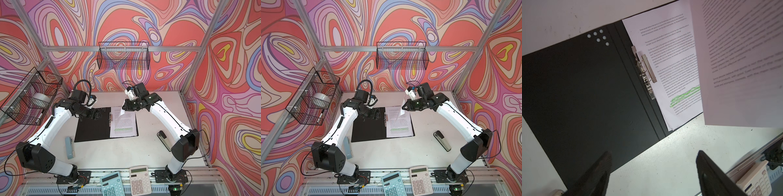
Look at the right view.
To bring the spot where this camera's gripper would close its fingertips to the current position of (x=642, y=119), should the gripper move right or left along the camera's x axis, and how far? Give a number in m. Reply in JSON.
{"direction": "left", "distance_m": 0.025}

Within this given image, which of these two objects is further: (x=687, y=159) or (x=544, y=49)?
(x=687, y=159)

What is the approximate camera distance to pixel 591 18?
255 mm

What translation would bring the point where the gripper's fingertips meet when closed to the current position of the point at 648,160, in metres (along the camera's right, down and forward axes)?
(-0.010, 0.106, 0.201)

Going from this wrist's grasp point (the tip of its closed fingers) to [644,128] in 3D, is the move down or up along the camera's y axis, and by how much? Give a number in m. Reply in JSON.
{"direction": "down", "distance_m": 0.025}

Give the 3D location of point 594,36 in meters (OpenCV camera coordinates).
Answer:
(-0.138, -0.136, 0.256)

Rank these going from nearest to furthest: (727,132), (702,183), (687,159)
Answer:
(702,183) → (687,159) → (727,132)

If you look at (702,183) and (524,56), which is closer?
(702,183)

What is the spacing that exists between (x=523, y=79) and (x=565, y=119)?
110 mm

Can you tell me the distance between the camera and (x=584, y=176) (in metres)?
0.067

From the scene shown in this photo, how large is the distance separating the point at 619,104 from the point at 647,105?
71mm

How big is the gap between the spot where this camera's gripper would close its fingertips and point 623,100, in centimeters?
19.9

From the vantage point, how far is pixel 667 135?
30.5 centimetres

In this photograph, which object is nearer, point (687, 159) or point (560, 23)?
point (560, 23)

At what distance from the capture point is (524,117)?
0.745 ft

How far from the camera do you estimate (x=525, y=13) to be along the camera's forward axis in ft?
0.738

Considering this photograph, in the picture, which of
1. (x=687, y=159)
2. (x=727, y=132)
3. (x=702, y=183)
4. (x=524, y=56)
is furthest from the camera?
(x=727, y=132)

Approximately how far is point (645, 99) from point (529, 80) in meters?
0.251

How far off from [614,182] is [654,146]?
0.126m

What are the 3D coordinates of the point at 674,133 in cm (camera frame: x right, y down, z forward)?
(6.2, 9.3, 31.4)

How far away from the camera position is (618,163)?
0.276 metres

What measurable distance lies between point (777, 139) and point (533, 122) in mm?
748

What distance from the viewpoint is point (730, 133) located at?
0.363 m

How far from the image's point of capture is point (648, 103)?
29.1 centimetres

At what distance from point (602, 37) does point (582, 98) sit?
143 mm

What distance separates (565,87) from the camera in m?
0.243

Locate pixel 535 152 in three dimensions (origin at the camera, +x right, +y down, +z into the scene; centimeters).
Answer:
(-25.0, 10.9, 23.4)
